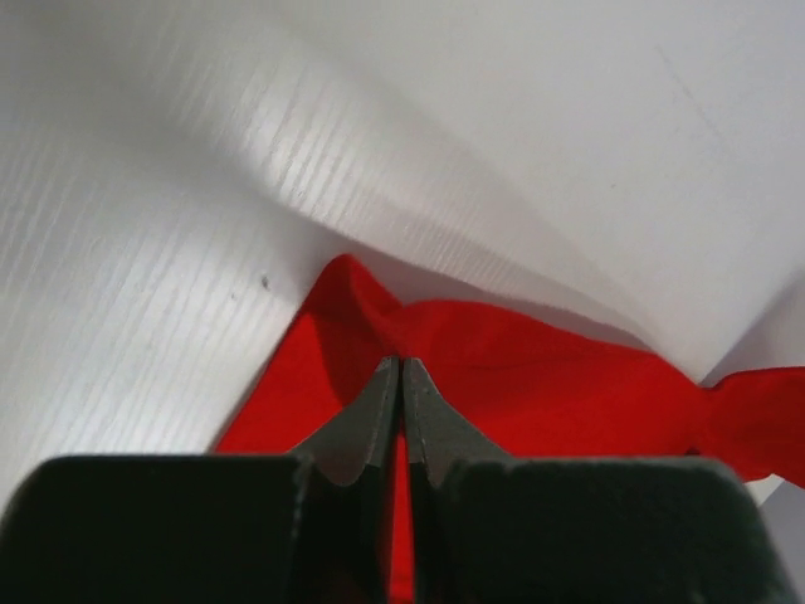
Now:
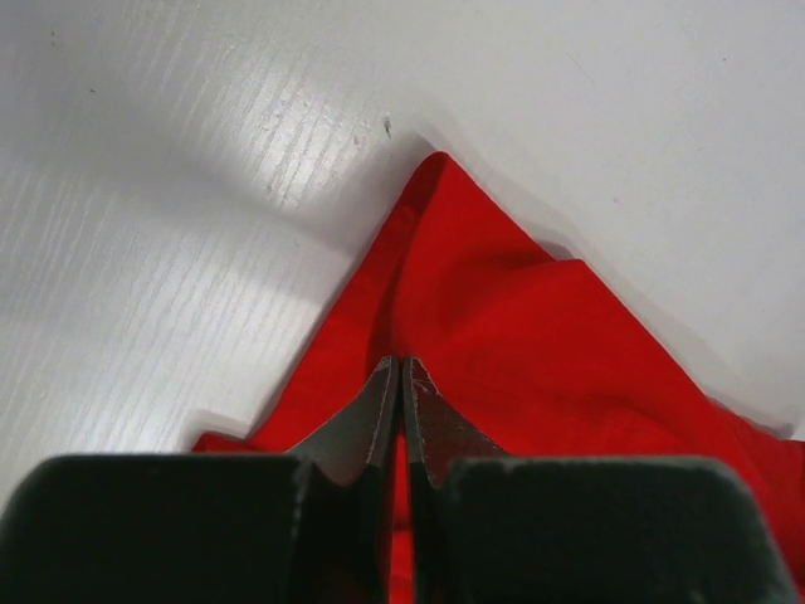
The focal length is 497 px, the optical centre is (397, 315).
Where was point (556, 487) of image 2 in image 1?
on the gripper
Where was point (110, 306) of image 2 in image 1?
out of view
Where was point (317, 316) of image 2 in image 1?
[209, 443]
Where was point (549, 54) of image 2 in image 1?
[426, 206]
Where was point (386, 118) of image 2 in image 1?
[263, 277]
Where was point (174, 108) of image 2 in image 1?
[42, 295]
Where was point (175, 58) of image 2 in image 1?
[39, 255]
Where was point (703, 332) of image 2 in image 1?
hidden
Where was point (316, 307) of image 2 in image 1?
[207, 436]
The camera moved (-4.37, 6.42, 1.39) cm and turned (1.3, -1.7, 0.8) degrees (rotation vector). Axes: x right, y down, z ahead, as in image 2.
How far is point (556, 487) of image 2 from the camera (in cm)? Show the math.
Match in image 1: it moves with the camera, so can't triangulate
Estimated depth ~ 3.3 cm
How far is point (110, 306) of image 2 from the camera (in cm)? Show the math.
Match in image 1: out of view, so can't triangulate
Estimated depth ~ 17.8 cm
